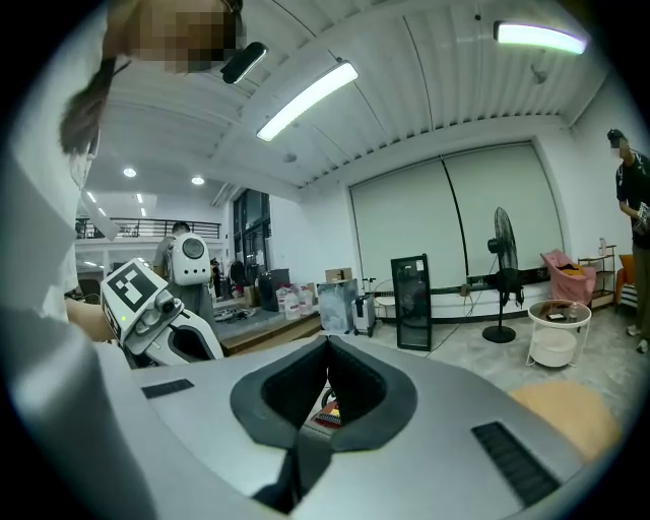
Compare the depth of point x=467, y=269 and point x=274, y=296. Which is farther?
It's point x=274, y=296.
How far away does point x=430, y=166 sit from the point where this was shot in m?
About 2.07 metres from the camera.
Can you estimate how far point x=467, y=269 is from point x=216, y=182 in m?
Around 8.55 metres.
